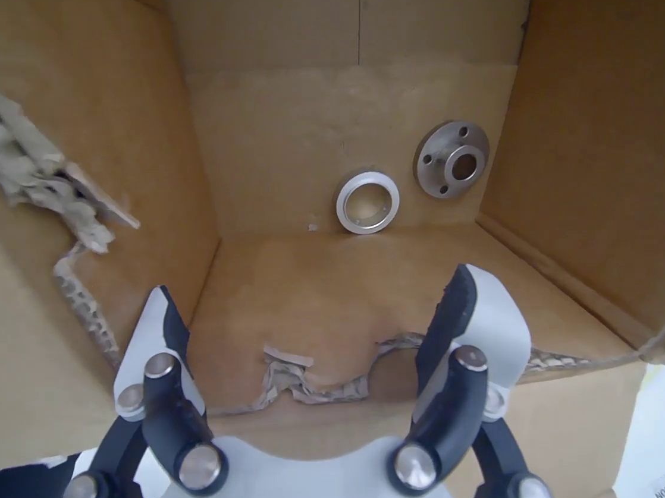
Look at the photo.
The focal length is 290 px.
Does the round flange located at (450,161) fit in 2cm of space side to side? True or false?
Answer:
False
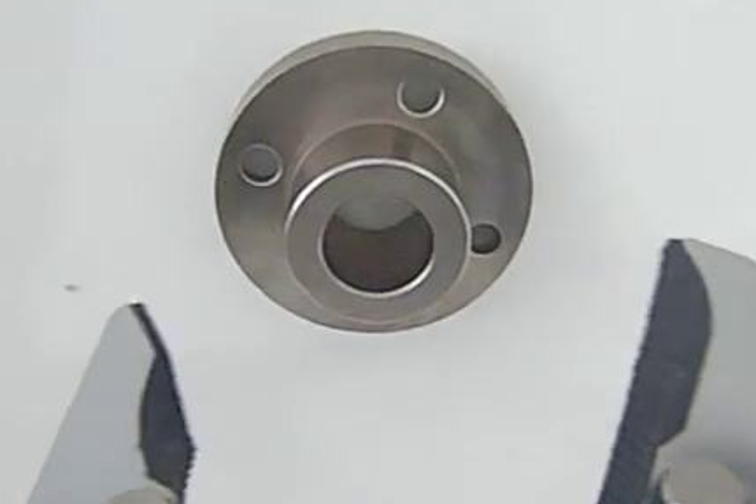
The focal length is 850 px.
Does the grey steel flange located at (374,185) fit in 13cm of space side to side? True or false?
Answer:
True
